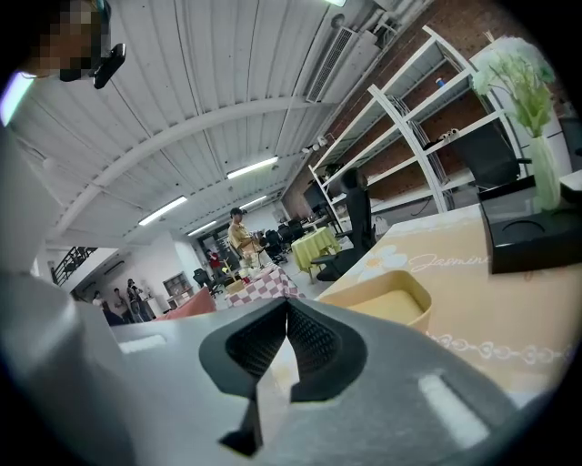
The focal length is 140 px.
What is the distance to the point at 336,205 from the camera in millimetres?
3025

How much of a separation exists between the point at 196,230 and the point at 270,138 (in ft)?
13.198

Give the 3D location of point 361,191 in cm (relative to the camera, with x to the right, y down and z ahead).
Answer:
(52.5, -28.1, 89.4)

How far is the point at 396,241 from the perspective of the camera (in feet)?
1.149

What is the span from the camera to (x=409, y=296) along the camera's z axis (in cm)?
15.9

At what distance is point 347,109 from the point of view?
1.971m

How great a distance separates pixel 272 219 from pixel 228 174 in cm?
265.9

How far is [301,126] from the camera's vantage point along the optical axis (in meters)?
2.704

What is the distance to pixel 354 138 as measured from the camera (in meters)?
2.086

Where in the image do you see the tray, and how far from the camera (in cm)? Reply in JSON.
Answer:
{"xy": [386, 298], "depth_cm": 18.6}

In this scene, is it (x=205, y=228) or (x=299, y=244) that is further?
(x=205, y=228)

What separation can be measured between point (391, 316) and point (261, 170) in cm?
424.5

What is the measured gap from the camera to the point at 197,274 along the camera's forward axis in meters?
3.807

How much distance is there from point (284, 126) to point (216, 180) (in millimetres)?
2113

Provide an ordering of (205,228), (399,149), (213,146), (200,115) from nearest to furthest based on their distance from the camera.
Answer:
(200,115) < (399,149) < (213,146) < (205,228)

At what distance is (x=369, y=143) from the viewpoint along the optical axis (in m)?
2.008

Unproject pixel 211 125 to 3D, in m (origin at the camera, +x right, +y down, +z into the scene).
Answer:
(-1.040, -1.444, 1.463)

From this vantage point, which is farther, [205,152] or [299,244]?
[205,152]
